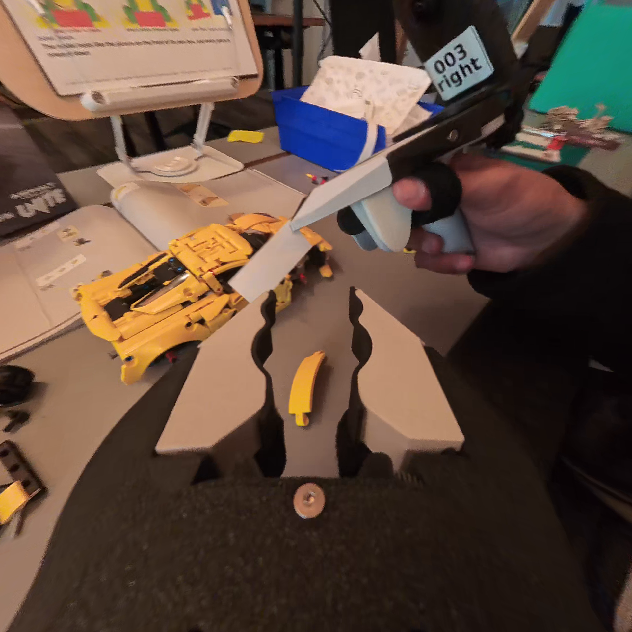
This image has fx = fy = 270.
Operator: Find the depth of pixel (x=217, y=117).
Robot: 111.2 inches
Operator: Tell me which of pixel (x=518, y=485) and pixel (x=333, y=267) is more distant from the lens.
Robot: pixel (x=333, y=267)
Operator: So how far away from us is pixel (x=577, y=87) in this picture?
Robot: 34.5 inches
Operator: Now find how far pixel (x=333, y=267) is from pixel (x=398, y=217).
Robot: 7.2 inches
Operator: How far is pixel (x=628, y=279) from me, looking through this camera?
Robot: 7.2 inches
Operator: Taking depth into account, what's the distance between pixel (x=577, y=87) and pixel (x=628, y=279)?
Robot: 47.2 inches
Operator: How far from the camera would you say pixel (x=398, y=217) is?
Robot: 6.7 inches
